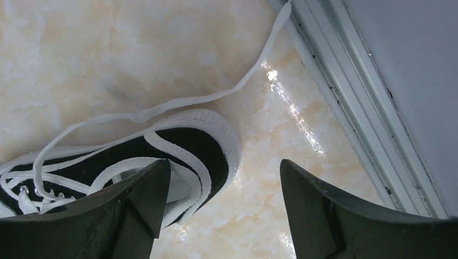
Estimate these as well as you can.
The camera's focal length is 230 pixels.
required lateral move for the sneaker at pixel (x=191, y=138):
Left
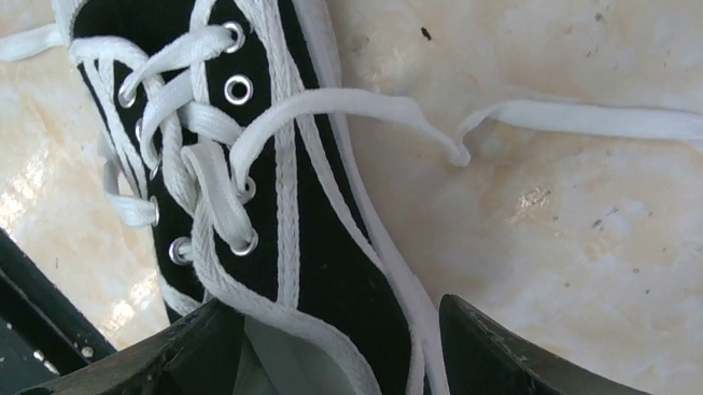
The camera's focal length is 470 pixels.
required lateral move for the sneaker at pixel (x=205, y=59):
Left
